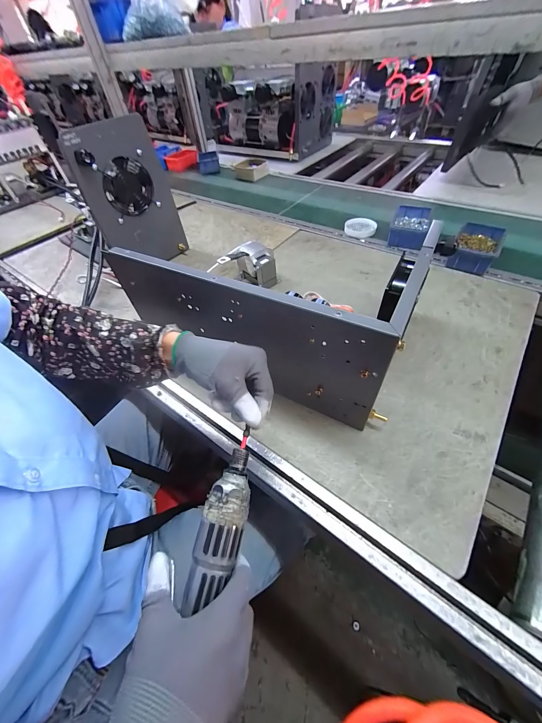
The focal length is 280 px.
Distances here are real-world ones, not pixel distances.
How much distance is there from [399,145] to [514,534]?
1.63m

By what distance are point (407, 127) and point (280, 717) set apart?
2.64m

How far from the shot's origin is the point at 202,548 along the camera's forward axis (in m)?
0.24

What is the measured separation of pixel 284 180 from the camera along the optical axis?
1.12 metres

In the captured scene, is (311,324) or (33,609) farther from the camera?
(311,324)

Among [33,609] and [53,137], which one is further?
[53,137]

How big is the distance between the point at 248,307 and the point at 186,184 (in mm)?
1143

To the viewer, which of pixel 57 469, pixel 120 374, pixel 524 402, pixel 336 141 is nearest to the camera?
pixel 57 469

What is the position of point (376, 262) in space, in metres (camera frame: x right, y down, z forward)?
(0.264, -0.247, 0.688)

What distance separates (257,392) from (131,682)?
233 millimetres

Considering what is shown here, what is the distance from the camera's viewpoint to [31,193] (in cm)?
124.9

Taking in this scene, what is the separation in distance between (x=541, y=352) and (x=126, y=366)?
53.36 inches

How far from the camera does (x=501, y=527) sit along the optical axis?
529 millimetres

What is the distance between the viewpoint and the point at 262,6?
49.80 inches

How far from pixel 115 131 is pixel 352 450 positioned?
0.76 metres

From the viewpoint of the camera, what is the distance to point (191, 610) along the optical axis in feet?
0.71

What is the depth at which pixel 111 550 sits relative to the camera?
350 millimetres

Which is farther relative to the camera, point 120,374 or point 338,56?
point 338,56

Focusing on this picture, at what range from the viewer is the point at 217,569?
235 millimetres

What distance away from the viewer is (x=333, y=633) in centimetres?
80.3

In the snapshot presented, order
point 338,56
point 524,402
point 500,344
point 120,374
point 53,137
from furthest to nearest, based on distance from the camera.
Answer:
point 53,137
point 524,402
point 338,56
point 500,344
point 120,374

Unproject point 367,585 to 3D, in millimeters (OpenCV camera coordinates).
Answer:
(302, 701, 862)

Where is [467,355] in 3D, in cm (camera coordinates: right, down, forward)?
(35.2, -1.0, 49.2)
